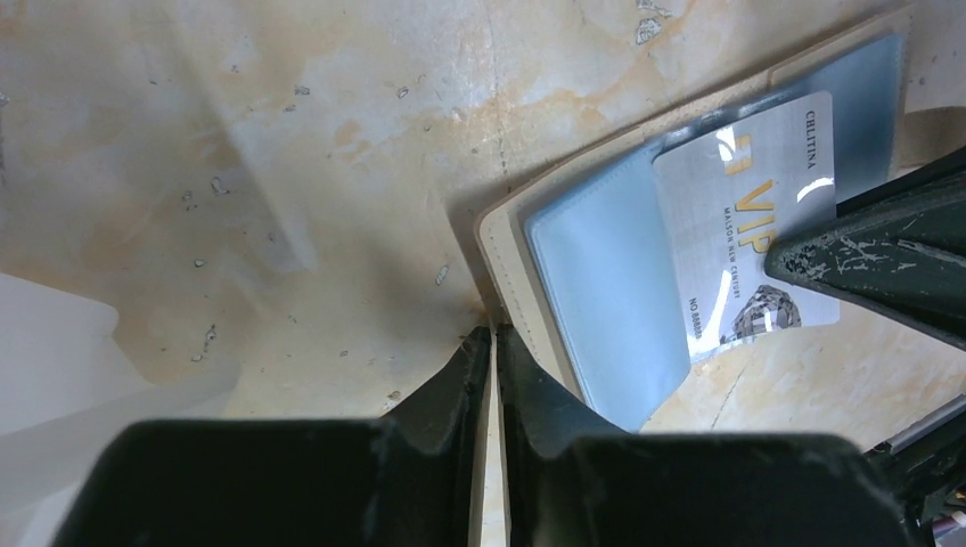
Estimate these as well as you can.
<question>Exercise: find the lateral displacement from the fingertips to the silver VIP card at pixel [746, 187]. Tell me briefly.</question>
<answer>0.081 m to the right, approximately.</answer>
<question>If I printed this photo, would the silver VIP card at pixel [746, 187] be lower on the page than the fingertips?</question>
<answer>No.</answer>
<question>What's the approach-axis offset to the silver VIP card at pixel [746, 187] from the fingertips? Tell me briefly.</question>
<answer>Close to 0.039 m.</answer>
